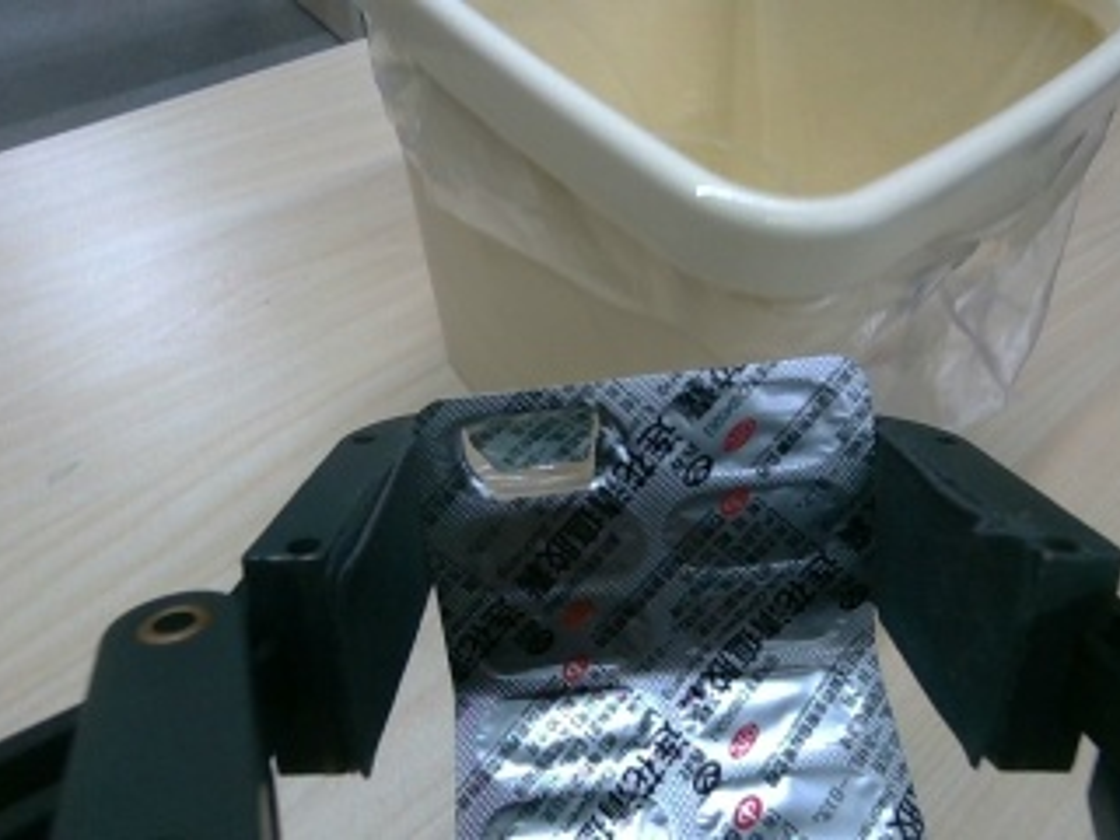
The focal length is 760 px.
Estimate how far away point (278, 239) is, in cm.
33.3
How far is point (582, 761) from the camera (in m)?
0.090
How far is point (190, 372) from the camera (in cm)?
28.6
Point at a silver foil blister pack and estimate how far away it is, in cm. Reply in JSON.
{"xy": [649, 509], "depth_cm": 9.4}
